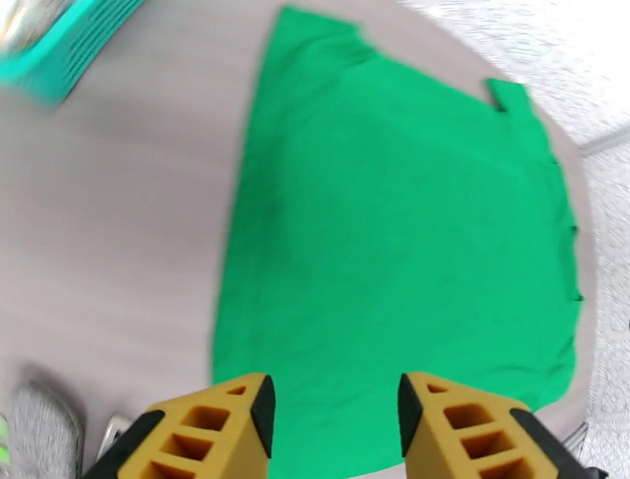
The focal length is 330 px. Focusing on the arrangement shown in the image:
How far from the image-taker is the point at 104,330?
0.175 metres

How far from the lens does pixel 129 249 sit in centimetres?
19.5

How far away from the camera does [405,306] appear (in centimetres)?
29.1

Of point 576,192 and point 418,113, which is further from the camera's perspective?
point 576,192

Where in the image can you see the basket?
(70, 46)

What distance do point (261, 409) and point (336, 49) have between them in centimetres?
34.7

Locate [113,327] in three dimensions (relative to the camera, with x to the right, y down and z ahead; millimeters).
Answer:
(-139, 61, 179)

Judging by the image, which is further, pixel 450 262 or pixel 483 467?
pixel 450 262

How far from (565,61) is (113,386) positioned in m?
0.773

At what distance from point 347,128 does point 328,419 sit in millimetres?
257

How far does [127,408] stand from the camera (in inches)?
6.65

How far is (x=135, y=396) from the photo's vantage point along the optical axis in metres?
0.174

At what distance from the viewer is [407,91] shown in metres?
0.358

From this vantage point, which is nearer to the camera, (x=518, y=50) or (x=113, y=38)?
(x=113, y=38)

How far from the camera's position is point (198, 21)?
251 millimetres

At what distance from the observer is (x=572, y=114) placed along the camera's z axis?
0.543m

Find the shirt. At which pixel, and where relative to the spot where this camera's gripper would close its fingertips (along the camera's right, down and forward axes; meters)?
(394,228), offset (0.062, -0.055, 0.211)

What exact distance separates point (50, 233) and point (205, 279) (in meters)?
0.124

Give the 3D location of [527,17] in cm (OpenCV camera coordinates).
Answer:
(33.1, -35.4, 35.8)
